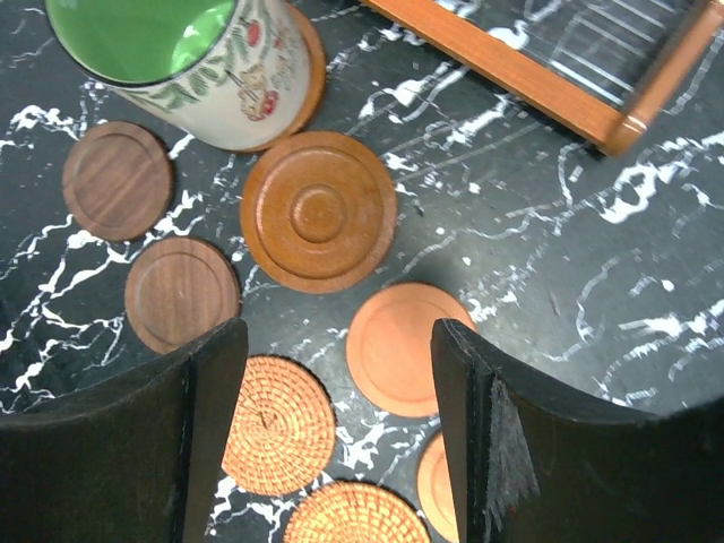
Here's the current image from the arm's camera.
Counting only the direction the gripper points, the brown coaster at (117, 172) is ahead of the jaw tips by 19.0 centimeters.
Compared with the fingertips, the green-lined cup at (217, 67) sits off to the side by 5.7 centimeters left.
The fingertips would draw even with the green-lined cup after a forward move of 12.4 centimeters.
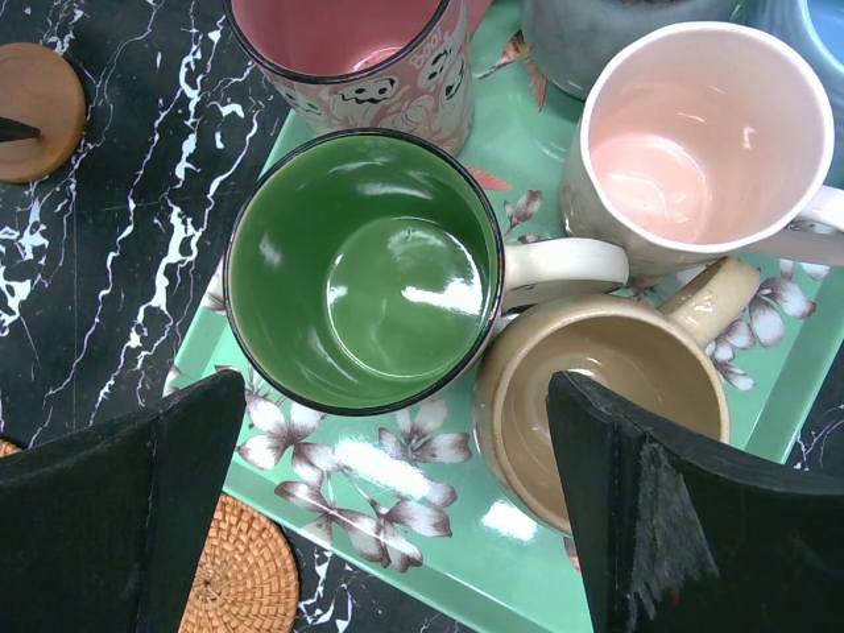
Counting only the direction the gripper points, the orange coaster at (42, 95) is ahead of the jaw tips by 24.0 centimeters.
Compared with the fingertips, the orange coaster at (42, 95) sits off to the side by 22.9 centimeters left.
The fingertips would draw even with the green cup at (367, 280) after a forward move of 11.3 centimeters.
